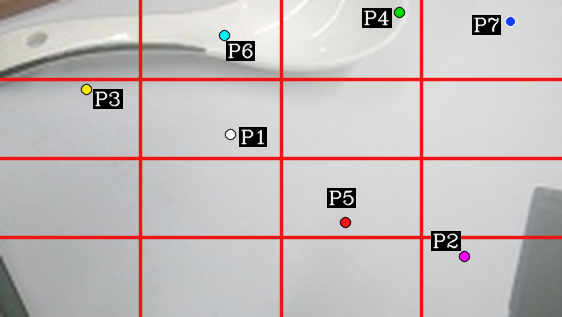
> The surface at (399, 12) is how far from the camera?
It's about 20.3 cm away.
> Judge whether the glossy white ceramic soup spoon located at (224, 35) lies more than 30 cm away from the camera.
No
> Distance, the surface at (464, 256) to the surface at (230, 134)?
It comes to 7.2 cm.
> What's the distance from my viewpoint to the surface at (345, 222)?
17.3 cm or so.
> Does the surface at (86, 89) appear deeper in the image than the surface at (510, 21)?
No
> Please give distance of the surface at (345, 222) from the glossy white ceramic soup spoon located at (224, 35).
approx 6.8 cm
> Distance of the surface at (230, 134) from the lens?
Somewhere near 18.1 cm.
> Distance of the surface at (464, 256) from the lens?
I'd say 17.8 cm.
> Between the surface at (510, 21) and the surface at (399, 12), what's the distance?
They're about 7.7 cm apart.
